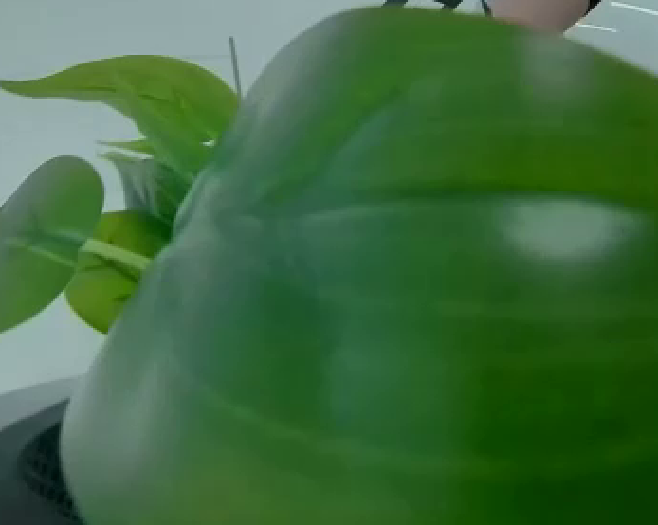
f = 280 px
the point at (171, 29) depth value - 22.9 inches
camera range to the point at (90, 10) - 14.6 inches
larger camera distance the point at (173, 23) or the point at (283, 25) - the point at (283, 25)
the point at (91, 114) distance to camera - 18.9 inches
